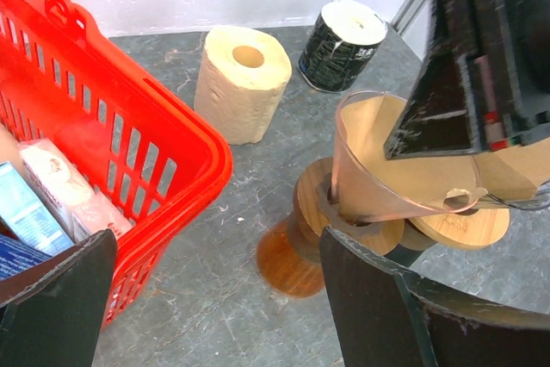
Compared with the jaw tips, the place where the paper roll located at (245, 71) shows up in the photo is higher.
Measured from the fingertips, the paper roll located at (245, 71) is 33.1 centimeters away.
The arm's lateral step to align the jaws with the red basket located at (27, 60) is 14.1 centimeters left.
